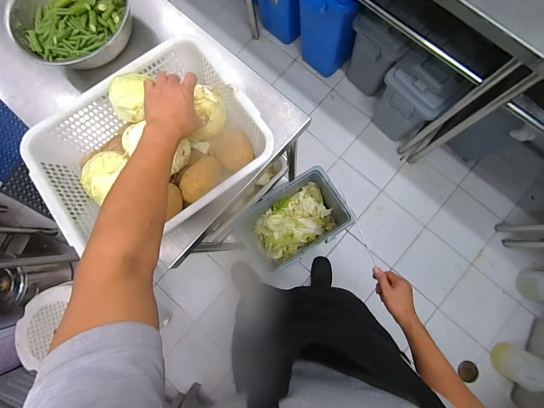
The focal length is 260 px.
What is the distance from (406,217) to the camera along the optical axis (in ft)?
5.054

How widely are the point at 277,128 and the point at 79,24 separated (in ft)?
1.782

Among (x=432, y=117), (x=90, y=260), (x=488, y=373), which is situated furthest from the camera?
(x=488, y=373)

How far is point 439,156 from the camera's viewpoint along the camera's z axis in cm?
146.8

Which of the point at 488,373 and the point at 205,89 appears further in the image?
the point at 488,373

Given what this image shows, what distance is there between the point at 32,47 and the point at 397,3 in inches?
50.86

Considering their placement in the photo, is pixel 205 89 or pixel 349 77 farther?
pixel 349 77

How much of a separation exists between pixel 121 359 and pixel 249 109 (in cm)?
44.6

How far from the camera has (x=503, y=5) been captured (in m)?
0.735

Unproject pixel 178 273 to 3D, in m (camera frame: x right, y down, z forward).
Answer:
(-0.534, 0.404, 1.543)

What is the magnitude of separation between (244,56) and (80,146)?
136.2cm

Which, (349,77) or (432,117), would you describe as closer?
(432,117)

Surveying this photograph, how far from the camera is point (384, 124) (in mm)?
1484

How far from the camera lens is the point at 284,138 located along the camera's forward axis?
0.644 m

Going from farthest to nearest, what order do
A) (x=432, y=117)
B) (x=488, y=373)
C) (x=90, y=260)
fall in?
(x=488, y=373) > (x=432, y=117) > (x=90, y=260)

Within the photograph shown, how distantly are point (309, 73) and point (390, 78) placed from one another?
25.80 inches

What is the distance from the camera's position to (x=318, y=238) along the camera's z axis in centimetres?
113.1

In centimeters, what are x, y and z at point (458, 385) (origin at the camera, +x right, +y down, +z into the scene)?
(32.7, 31.7, 44.4)

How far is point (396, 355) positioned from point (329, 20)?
4.918ft

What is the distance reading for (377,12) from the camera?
98.6 cm

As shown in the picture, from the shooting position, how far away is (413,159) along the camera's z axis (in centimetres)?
150.5

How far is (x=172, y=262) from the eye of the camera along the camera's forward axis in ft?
2.031

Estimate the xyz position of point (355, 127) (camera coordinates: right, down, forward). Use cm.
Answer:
(51.5, -47.3, 156.7)
